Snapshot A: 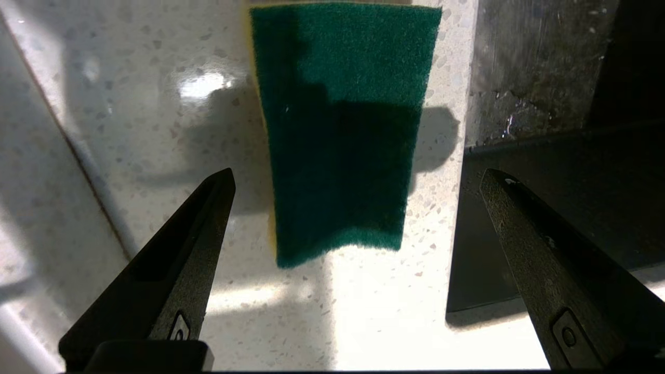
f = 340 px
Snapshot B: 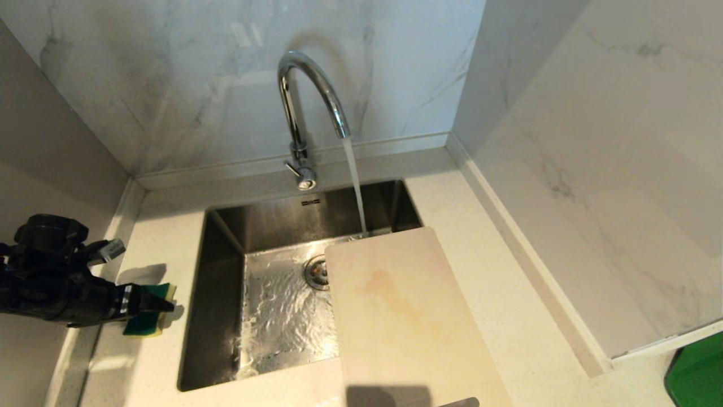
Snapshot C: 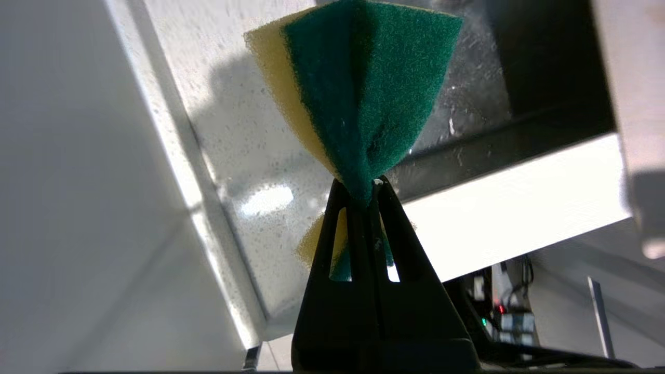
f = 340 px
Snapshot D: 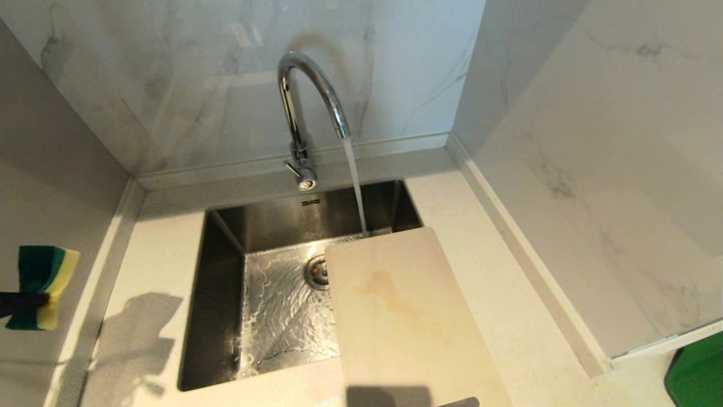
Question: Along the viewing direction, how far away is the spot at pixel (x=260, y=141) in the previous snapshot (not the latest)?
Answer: 34.5 centimetres.

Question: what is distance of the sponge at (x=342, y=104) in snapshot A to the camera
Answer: 11.2 centimetres.

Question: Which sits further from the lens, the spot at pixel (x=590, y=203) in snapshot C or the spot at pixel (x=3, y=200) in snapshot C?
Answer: The spot at pixel (x=590, y=203) in snapshot C.

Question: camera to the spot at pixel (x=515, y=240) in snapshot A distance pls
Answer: 9.9 centimetres.

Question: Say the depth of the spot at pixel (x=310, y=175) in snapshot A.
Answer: 12.1 centimetres.

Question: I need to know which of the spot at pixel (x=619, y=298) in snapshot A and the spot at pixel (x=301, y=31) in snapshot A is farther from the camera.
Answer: The spot at pixel (x=301, y=31) in snapshot A.

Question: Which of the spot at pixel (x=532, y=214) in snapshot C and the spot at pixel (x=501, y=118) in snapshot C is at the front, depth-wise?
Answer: The spot at pixel (x=532, y=214) in snapshot C.

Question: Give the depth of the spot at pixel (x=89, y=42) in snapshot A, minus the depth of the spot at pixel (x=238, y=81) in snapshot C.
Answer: -22.7 centimetres.

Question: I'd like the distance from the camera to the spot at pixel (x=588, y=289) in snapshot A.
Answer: 7.1 centimetres.

